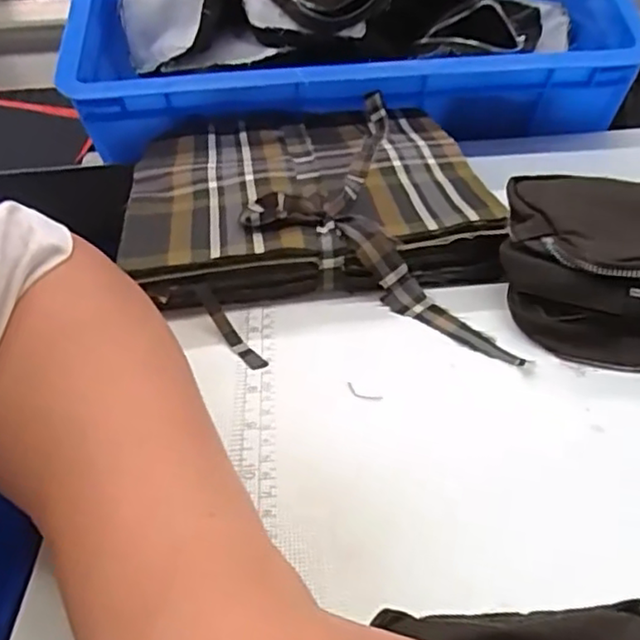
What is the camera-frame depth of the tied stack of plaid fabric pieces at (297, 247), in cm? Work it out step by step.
Edges: (121, 232), (506, 229)
True size across the line of sight ≈ 28.0 cm
Size in the image = √((506 − 121)² + (232 − 229)²) = 385 px
Focal length ≈ 650 px
Depth = focal length × true size ÷ size in the image = 650 × 28.0 ÷ 385 = 47.3 cm
